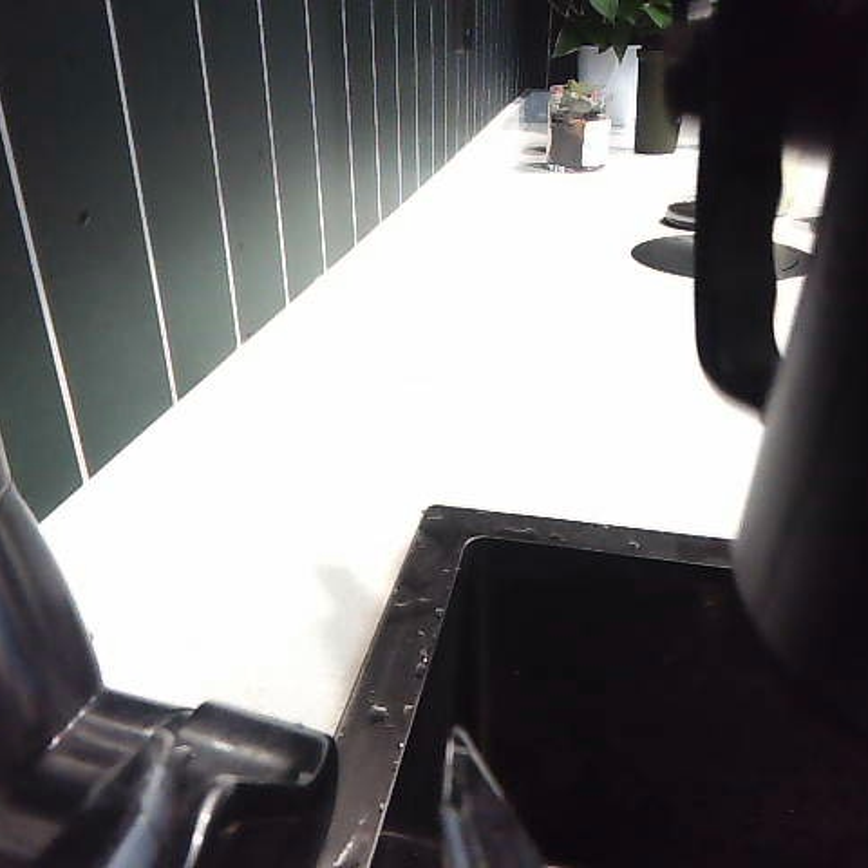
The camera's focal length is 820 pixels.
**Question:** Along the approach direction, how far is the mug at x=863, y=416 past the fingertips? (in inches) Answer in a sentence.
**Answer:** The axial distance from the jaws to the mug at x=863, y=416 is 0.8 in.

**Question:** What's the left-right separation from the fingertips to the mug at x=863, y=416? (in inches) Answer in a sentence.
**Answer:** The side offset from the fingertips to the mug at x=863, y=416 works out to 2.5 in to the right.

**Question:** The lever at x=221, y=762 left of the gripper? Yes or no?
**Answer:** yes

**Question:** How far must the end effector move forward until its tips are level with the lever at x=221, y=762? (in inches) Answer in a sentence.
**Answer:** The remaining forward travel before the fingers are even with the lever at x=221, y=762 is 1.8 in.

